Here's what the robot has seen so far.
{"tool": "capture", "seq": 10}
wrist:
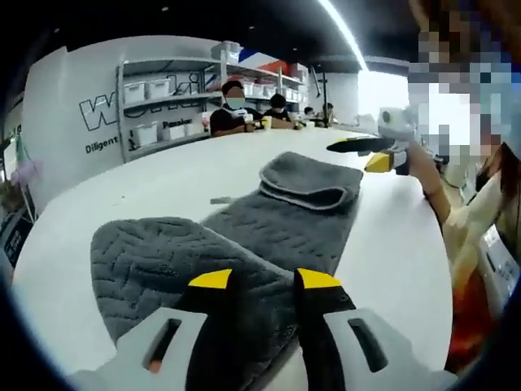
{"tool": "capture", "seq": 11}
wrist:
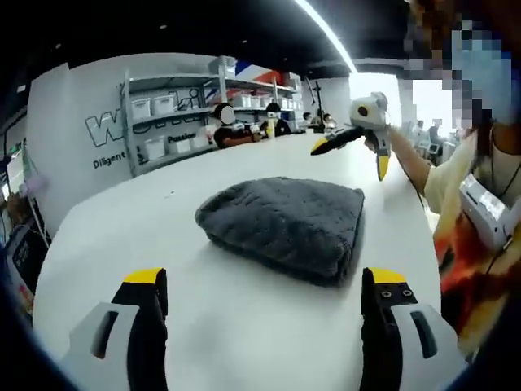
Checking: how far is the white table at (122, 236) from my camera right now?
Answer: 254mm
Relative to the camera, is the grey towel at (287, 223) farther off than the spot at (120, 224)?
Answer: no
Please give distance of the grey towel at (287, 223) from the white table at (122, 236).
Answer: 324mm
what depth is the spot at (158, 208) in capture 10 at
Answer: 272mm
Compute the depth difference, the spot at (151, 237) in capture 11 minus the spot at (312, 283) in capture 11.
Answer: 97mm
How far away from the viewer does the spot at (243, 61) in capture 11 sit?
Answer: 3331mm
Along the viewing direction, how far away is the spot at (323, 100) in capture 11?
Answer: 5388mm
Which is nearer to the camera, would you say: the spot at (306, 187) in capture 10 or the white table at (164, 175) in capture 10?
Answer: the spot at (306, 187) in capture 10
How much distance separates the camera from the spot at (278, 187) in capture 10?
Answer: 260mm
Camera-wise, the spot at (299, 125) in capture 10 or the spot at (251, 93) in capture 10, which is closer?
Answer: the spot at (299, 125) in capture 10
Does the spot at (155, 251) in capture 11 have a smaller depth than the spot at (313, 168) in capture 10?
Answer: yes
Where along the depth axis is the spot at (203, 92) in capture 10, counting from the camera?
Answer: 2517mm
